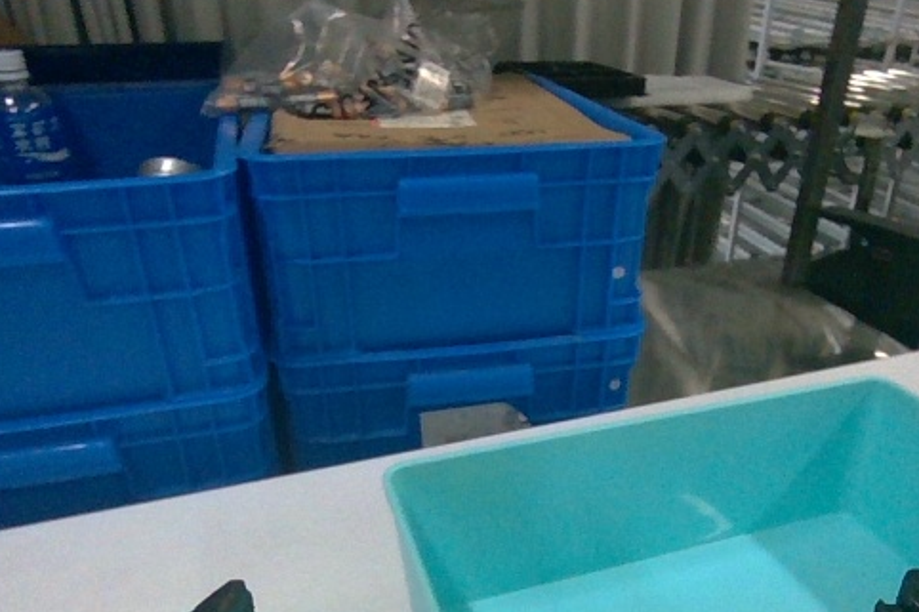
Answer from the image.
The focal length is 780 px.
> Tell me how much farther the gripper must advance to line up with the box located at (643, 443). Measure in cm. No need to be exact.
29
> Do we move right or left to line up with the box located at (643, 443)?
right
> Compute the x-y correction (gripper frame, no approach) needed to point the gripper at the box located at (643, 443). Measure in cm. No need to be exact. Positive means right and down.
7, 16
